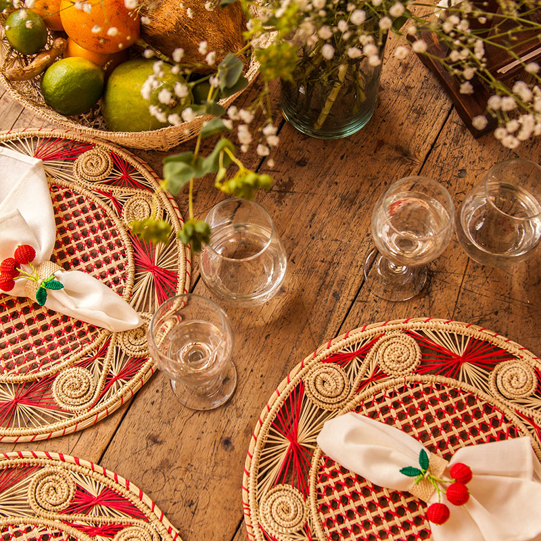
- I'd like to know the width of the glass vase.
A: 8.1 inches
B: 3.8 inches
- B
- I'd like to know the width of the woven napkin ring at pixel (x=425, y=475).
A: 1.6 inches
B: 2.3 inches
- A
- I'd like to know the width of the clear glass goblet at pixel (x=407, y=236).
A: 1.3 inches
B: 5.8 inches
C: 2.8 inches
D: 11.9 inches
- C
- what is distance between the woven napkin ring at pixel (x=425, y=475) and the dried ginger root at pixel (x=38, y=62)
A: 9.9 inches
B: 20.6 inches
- B
